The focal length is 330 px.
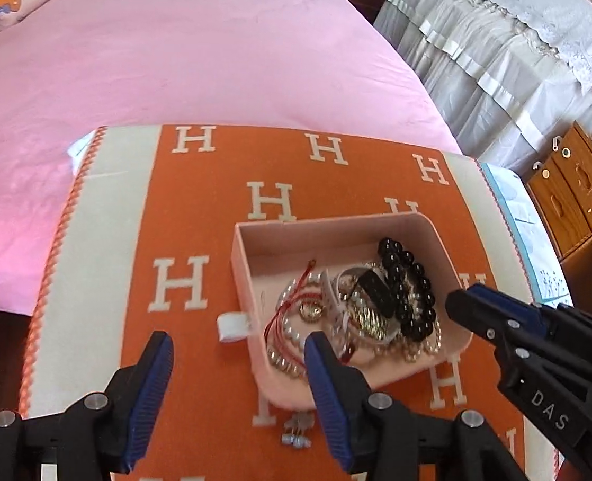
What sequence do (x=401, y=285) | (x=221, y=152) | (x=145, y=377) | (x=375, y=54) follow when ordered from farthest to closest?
(x=375, y=54) > (x=221, y=152) > (x=401, y=285) > (x=145, y=377)

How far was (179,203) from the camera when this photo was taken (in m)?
0.284

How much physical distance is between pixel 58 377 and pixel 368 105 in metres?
0.756

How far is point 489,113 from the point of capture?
3.725 ft

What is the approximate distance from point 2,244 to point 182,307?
0.381 meters

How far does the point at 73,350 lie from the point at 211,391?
0.108m

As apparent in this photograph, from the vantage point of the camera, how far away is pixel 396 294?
9.32 inches

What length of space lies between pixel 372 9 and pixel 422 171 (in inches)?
130.96

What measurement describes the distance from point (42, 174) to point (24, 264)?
15.5 cm

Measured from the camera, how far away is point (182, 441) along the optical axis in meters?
0.180

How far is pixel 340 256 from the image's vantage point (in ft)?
0.924

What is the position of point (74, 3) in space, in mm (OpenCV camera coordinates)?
(-894, -1063, 893)

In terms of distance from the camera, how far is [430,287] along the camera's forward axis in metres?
0.282

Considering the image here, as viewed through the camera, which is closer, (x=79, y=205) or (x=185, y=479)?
(x=185, y=479)

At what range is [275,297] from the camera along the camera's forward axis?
0.254 m

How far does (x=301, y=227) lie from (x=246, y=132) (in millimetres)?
171

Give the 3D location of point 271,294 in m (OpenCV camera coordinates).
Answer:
(-0.019, 0.042, 0.255)

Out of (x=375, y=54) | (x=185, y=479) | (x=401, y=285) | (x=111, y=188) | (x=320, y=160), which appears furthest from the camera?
(x=375, y=54)

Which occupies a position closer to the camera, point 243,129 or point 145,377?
point 145,377

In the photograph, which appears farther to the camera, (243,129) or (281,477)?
(243,129)

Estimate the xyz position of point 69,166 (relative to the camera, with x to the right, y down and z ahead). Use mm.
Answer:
(-365, -128, 432)

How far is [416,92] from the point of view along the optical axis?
82.4 cm

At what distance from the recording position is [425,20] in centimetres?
138.5
